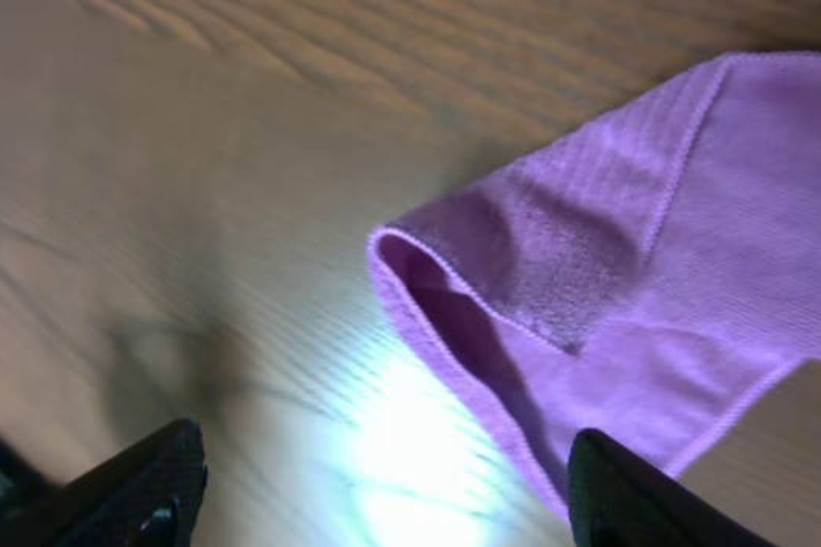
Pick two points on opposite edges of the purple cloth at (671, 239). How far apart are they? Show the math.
True span ≈ 14.0 cm
Edge pixels: (607, 114), (753, 401)
Apparent span = √((753 − 607)² + (401 − 114)²) = 322 px
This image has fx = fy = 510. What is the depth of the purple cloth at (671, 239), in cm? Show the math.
Depth = focal length × true span ÷ apparent span = 510 × 14.0 ÷ 322 = 22.2 cm
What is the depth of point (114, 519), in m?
0.065
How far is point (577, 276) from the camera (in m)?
0.222
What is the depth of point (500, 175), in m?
0.246
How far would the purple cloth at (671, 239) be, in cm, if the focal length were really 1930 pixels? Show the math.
Depth = focal length × true span ÷ apparent span = 1930 × 14.0 ÷ 322 = 83.9 cm
